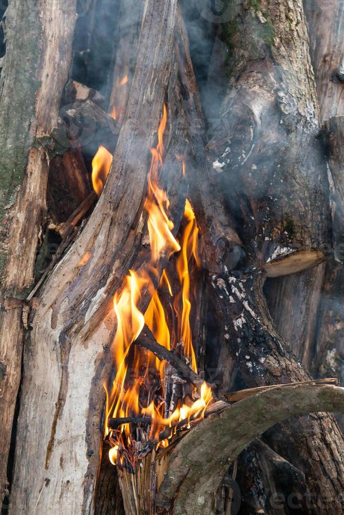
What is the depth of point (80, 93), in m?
2.896
